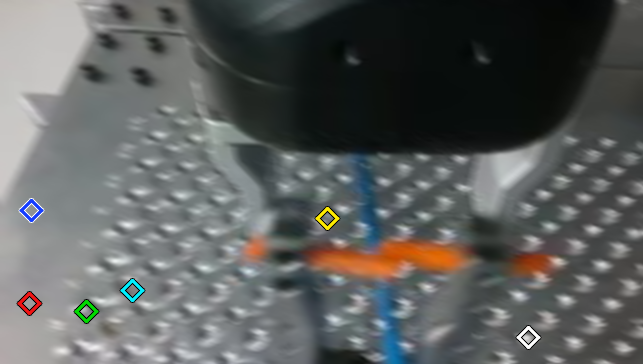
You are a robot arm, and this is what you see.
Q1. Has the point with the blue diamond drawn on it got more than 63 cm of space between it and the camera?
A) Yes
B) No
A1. B

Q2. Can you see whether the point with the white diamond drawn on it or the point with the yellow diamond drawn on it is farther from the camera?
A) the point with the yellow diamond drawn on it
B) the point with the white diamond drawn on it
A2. A

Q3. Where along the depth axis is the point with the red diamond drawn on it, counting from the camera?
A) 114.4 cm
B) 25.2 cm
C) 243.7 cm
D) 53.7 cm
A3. B

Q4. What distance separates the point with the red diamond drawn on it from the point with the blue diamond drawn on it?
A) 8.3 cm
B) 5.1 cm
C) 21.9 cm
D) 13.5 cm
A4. B

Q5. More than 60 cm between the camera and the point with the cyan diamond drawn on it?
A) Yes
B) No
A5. B

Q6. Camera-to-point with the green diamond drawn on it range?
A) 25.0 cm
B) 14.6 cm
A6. A

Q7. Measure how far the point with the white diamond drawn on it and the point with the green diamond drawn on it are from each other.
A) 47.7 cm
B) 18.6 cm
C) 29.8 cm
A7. B

